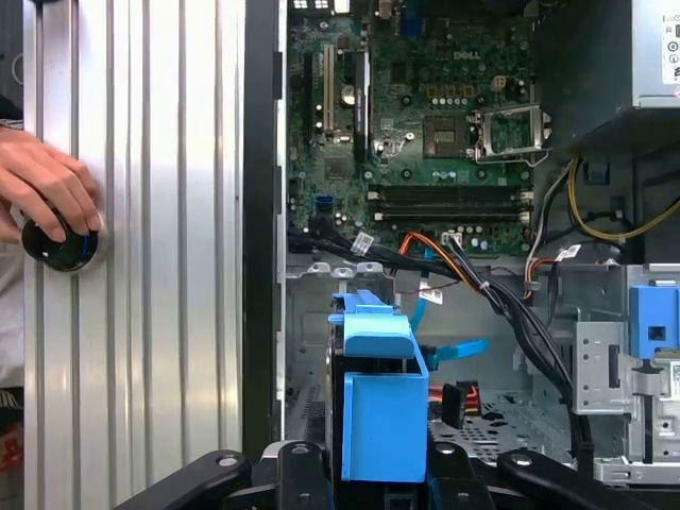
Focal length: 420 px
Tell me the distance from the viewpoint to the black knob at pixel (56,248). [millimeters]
403mm
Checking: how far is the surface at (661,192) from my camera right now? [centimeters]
38.8cm
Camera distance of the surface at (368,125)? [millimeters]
358mm
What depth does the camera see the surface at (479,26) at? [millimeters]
424mm
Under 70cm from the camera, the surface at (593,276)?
Yes
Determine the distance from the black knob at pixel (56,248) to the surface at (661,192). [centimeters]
57.5cm
